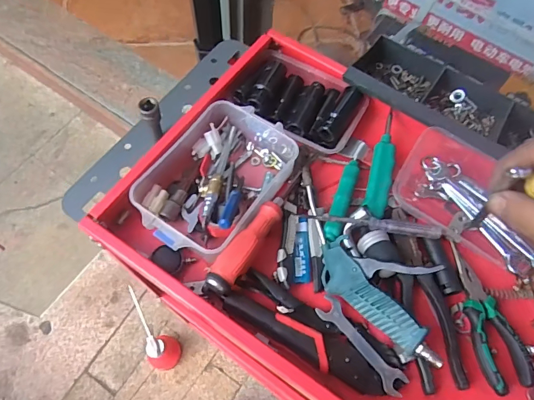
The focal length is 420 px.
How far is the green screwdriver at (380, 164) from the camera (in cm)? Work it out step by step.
Edge pixels: (391, 111), (370, 214)
Real span parallel to the image plane ~ 13.2 cm
Span in the image = sqrt((391 - 370)**2 + (214 - 111)**2) = 105 px
Distance = focal length * real span / span in the image = 420 * 13.2 / 105 = 52.8 cm
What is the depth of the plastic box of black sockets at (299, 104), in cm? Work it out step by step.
Edge pixels: (246, 72), (355, 127)
Real span parallel to the image plane ~ 16.2 cm
Span in the image = sqrt((355 - 246)**2 + (127 - 72)**2) = 122 px
Distance = focal length * real span / span in the image = 420 * 16.2 / 122 = 55.8 cm
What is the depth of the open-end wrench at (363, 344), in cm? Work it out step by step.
Edge pixels: (326, 294), (405, 384)
Real span parallel to the image plane ~ 12.5 cm
Span in the image = sqrt((405 - 326)**2 + (384 - 294)**2) = 120 px
Distance = focal length * real span / span in the image = 420 * 12.5 / 120 = 43.8 cm
